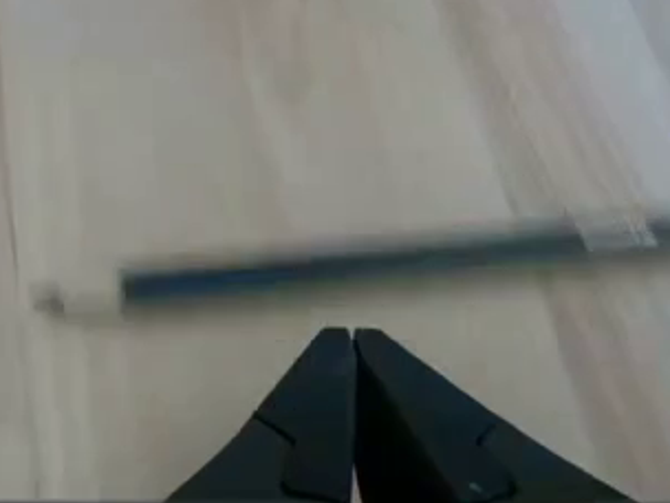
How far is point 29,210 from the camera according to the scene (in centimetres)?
12.6

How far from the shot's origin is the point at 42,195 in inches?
5.01

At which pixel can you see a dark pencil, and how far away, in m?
(452, 254), 0.138 m

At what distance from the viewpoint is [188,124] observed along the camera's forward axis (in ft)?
0.45

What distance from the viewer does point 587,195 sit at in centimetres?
14.9

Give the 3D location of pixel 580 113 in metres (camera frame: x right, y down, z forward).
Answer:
(0.052, -0.030, 0.157)

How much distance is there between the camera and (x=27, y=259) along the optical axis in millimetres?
122

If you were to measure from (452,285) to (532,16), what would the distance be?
0.231 ft

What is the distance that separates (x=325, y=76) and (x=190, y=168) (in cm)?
3.5

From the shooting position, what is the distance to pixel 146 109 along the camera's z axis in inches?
5.44

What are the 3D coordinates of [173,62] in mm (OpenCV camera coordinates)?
(-33, -38, 143)

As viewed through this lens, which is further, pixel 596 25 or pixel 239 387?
pixel 596 25

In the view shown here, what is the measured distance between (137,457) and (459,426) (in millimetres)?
61

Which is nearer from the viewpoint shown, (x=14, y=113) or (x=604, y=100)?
(x=14, y=113)

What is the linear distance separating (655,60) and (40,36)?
13.5 cm

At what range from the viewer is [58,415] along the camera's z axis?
114 mm

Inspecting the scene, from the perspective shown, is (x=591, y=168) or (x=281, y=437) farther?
(x=591, y=168)

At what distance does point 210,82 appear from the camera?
14.3 cm
